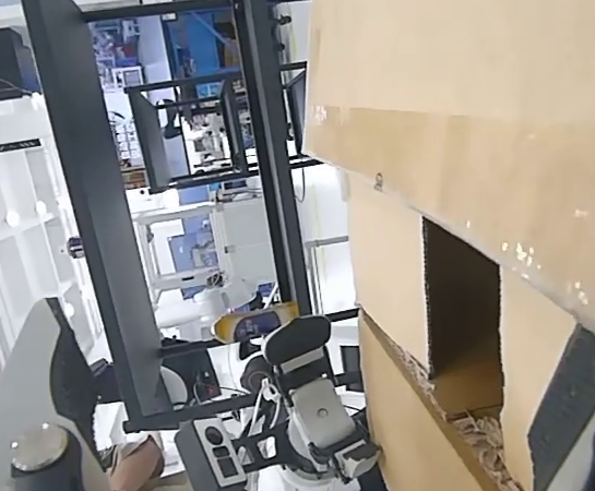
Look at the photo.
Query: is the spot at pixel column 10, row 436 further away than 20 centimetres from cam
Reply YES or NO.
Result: NO
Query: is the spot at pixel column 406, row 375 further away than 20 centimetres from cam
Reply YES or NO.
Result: YES
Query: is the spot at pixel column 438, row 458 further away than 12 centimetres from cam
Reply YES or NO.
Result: YES
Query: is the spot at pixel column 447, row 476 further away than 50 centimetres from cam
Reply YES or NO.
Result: NO
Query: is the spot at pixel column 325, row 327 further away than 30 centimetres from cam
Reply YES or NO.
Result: YES
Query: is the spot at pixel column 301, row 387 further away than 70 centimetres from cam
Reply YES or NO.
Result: NO
